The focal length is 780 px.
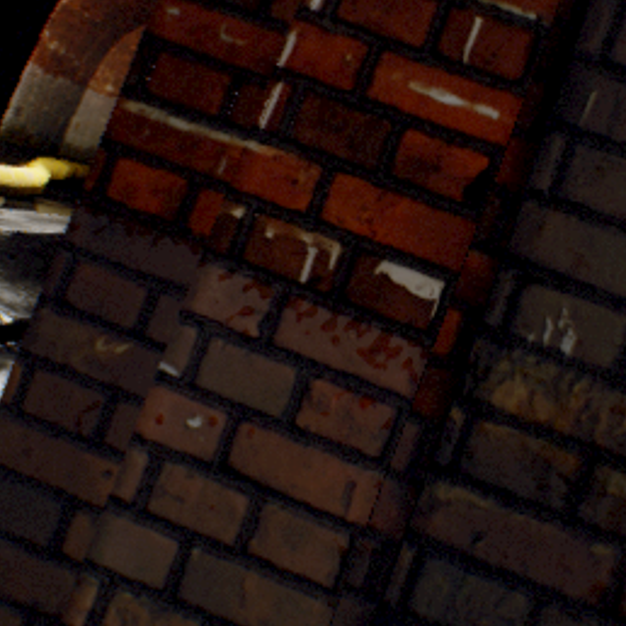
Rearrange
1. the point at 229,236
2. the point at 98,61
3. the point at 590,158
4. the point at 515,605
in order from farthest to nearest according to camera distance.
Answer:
the point at 98,61 > the point at 229,236 > the point at 515,605 > the point at 590,158

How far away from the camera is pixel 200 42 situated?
1.29m

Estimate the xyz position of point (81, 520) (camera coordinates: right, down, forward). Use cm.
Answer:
(-36, 32, 139)

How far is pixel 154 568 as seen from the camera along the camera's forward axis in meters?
1.20

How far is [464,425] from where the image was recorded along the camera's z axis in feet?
3.28

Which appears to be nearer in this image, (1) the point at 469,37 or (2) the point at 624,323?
(2) the point at 624,323

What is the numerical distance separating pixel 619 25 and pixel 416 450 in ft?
2.23

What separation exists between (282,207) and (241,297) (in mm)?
141

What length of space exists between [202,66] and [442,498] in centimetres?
79

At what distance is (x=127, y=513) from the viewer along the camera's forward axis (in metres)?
1.20

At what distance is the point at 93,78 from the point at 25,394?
58.3ft

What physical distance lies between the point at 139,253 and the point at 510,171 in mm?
625

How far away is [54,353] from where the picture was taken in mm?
1383

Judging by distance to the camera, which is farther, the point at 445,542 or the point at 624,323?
the point at 445,542

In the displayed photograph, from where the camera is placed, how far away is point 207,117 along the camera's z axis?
51.2 inches

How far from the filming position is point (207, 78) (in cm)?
130

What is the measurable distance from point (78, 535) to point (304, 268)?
0.61m

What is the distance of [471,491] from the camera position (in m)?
1.00

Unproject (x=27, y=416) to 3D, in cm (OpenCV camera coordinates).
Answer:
(-45, 16, 140)

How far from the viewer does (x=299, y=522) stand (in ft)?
3.76

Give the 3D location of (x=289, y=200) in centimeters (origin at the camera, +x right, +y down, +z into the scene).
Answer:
(-3, -17, 112)

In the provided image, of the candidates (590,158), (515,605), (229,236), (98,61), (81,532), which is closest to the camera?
(590,158)
